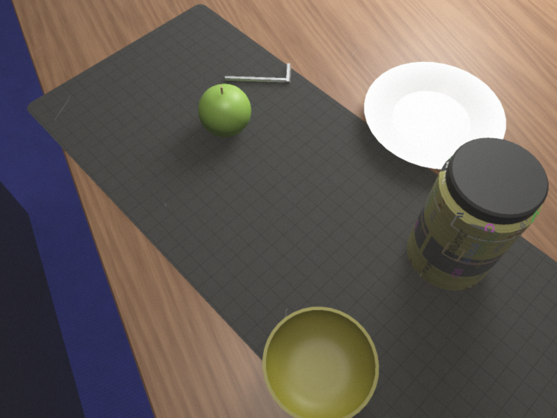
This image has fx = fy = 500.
Query: Length of the straight line joining the bowl located at (320, 364) and the hex key located at (263, 79)?
(1) 14 inches
(2) 7 inches
Result: 1
Query: Give me the depth of the hex key located at (263, 79).
(1) 47 inches
(2) 26 inches
Result: 2
Query: How much distance separates the camera from the plate located at (431, 111)?
(1) 25 inches
(2) 16 inches
Result: 1
Query: how far between the spot at pixel (111, 388) and the plate located at (431, 111)
(1) 170 inches
(2) 40 inches
(3) 82 inches
Result: 2
